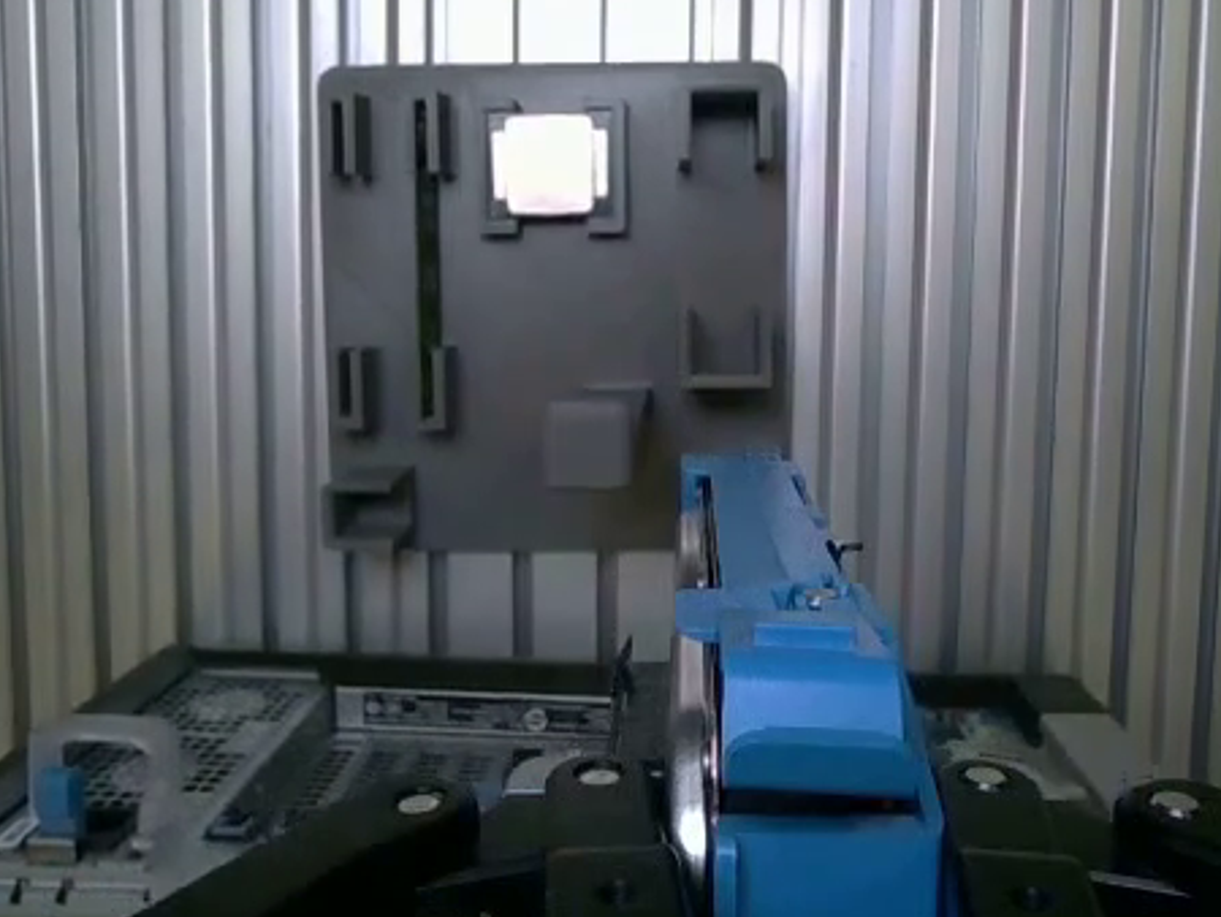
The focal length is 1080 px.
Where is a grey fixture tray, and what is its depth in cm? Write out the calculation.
Location: (527, 364)
Opposite edges: (552, 65), (556, 548)
Apparent size = √((556 - 552)² + (548 - 65)²) = 483 px
Physical size ≈ 21.2 cm
Depth = focal length · physical size / apparent size = 1080 · 21.2 / 483 = 47.4 cm
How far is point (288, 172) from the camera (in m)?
0.48
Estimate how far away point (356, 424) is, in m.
0.46
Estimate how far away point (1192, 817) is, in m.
0.11
